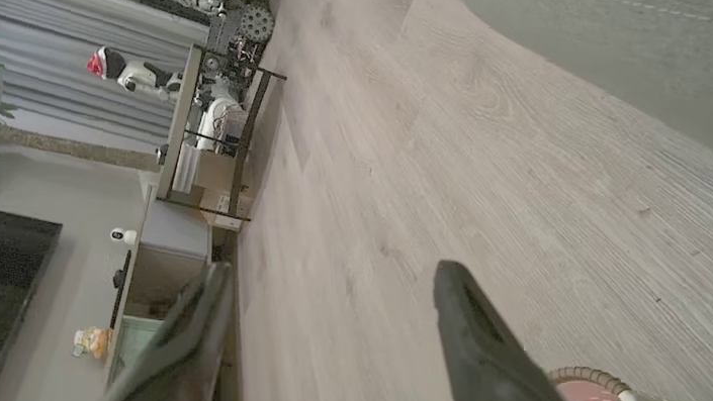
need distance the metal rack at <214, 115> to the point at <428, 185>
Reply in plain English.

~2.41m

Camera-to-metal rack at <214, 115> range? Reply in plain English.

Roughly 3.12m.

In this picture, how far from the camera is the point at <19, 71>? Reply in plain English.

About 3.47m from the camera.

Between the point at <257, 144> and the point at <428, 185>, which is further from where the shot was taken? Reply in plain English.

the point at <257, 144>

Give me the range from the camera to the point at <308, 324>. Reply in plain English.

The depth is 1.44m.

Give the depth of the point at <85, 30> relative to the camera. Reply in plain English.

I'd estimate 3.43m.

